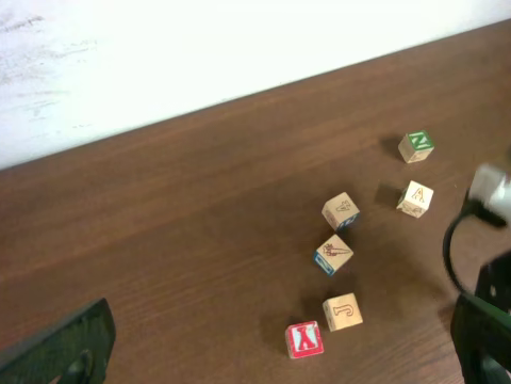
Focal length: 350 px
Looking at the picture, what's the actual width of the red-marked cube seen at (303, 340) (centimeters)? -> 3.3
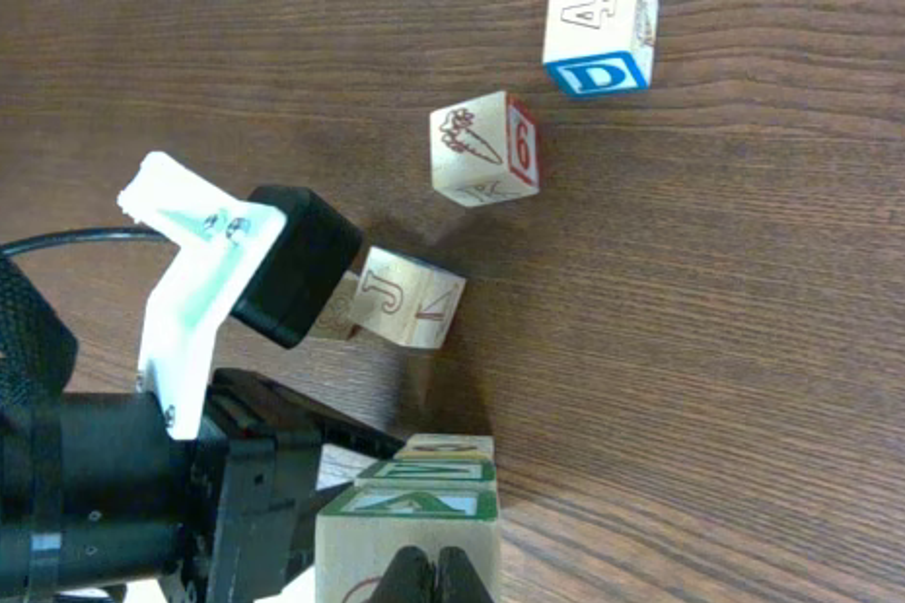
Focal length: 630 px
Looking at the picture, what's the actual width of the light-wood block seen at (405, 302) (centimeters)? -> 3.9
